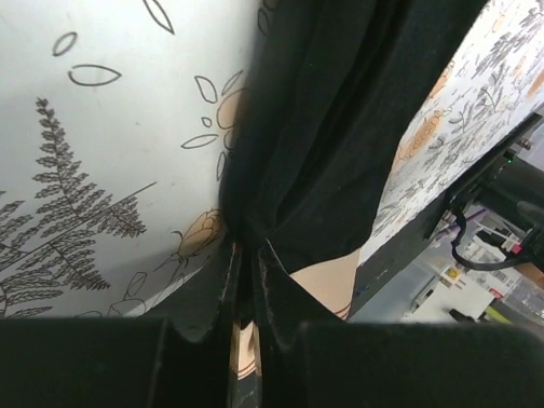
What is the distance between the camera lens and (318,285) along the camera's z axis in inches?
7.93

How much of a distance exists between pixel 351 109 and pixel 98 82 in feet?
0.25

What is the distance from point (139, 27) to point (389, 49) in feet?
0.24

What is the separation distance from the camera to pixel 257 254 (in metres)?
0.13

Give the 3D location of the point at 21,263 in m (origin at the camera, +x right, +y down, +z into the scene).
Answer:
(-0.054, 0.013, 0.088)

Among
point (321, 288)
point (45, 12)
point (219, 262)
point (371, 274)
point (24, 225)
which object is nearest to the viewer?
point (45, 12)

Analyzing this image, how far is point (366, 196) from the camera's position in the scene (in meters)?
0.18

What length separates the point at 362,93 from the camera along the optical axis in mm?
125

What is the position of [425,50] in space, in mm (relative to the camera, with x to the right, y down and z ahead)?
(51, -51, 142)

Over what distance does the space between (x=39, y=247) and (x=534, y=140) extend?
2.182 feet

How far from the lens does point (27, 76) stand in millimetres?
66

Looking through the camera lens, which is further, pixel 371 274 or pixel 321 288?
pixel 371 274

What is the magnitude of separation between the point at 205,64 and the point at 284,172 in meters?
0.04

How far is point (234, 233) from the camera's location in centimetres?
13.9

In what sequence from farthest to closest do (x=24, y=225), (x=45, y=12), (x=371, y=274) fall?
(x=371, y=274), (x=24, y=225), (x=45, y=12)

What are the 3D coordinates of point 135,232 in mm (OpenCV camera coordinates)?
(-36, 8, 110)

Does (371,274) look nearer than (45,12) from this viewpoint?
No

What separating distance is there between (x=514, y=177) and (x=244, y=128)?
0.40 meters

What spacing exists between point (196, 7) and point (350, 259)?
0.15m

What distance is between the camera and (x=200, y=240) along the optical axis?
0.14 meters

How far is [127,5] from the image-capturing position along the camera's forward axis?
7.1cm

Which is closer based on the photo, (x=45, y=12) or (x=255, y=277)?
(x=45, y=12)

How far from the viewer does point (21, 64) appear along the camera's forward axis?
0.211ft
